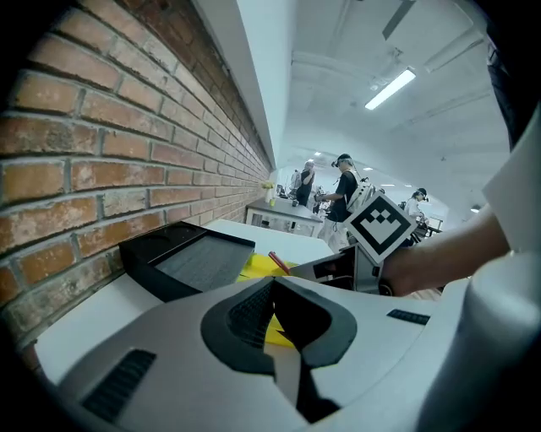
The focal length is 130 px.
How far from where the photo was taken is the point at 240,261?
259 mm

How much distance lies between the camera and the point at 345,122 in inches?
95.62

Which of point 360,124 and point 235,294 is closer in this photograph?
point 235,294

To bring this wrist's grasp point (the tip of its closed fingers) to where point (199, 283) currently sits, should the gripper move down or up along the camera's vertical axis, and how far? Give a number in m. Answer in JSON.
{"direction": "down", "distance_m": 0.055}

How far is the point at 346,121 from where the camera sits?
2417 mm

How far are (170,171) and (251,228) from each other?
45.0 centimetres

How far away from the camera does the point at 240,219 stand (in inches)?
45.79

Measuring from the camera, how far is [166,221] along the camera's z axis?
12.38 inches

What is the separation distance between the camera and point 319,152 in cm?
280.4

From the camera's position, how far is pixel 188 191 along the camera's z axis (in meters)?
0.398

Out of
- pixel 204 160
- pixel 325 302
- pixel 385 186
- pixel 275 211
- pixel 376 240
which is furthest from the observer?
pixel 385 186

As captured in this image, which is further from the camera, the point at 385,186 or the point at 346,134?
the point at 385,186

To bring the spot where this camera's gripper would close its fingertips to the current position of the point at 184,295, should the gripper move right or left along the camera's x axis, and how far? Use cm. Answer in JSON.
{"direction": "left", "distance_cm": 13.6}

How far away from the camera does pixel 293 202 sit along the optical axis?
200.1 cm

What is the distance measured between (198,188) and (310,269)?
0.477 m

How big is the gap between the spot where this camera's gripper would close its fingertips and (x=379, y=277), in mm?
112

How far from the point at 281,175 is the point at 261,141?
2.229 metres

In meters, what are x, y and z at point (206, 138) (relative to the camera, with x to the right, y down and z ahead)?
(-0.247, -0.297, 0.416)

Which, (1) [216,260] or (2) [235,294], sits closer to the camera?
(2) [235,294]

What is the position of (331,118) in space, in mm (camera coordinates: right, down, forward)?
(1455, -2344, 2450)

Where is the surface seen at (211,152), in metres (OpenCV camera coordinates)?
(-0.251, -0.271, 0.480)

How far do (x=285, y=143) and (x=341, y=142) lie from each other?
1391 millimetres

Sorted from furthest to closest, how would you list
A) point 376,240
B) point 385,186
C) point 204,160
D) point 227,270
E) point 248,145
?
1. point 385,186
2. point 248,145
3. point 204,160
4. point 227,270
5. point 376,240

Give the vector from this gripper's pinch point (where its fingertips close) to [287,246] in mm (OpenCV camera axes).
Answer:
(62, 76, 412)

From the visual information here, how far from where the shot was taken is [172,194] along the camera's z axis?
32.5 cm

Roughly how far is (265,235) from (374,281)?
503 millimetres

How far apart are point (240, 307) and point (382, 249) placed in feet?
0.479
